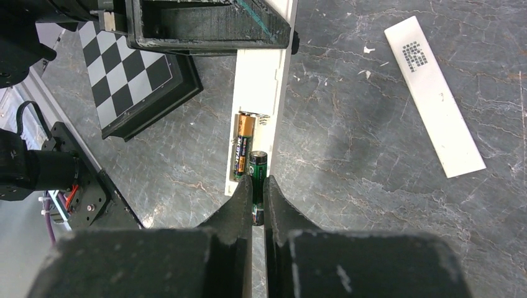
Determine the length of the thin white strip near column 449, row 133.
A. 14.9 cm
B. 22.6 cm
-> A
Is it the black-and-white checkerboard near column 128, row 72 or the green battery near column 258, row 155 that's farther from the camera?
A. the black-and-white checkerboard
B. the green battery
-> A
